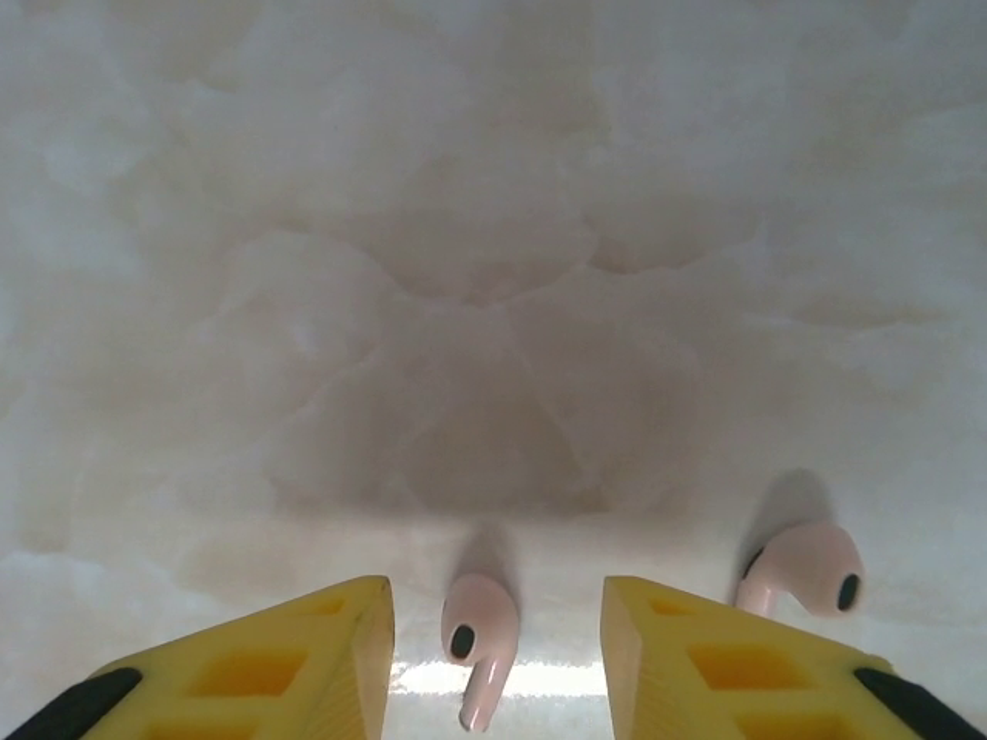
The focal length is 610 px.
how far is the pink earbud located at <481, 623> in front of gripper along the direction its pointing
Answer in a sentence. Counting only the direction the gripper points, the pink earbud located at <481, 623> is ahead of the jaw tips by 7 mm.
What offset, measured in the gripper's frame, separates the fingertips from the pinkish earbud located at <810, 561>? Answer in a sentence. The move that takes the tool tip to the pinkish earbud located at <810, 561>, in its own frame, is 52 mm to the right, 1 mm up and 8 mm forward.
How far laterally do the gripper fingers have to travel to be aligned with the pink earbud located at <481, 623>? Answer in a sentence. I need to move sideways to line up with the pink earbud located at <481, 623>, and the move is 3 mm to the left.
